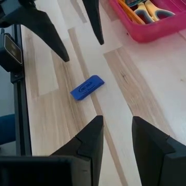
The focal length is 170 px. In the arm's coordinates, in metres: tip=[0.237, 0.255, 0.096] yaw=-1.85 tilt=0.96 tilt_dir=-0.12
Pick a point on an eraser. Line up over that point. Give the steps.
Eraser: at (87, 87)
Where the gripper would land: (130, 157)
Error right in the picture ~ -0.053 m
Error up in the picture ~ 0.101 m
Picture right, in the arm's axes = (cos(yaw), sin(yaw)) = (cos(-1.85), sin(-1.85)) = (-0.276, -0.961)
Picture up, in the arm's axes = (-sin(yaw), cos(yaw)) = (0.961, -0.276)
Move = error right * picture right + error up * picture up = -0.053 * (-0.276, -0.961) + 0.101 * (0.961, -0.276) = (0.112, 0.023) m
New position = tip + move = (0.237, 0.255) + (0.112, 0.023) = (0.349, 0.278) m
Length of the move = sqrt(0.112**2 + 0.023**2) = 0.114 m
Lined up to begin with (within 0.02 m)? 0.114 >= 0.02, so no
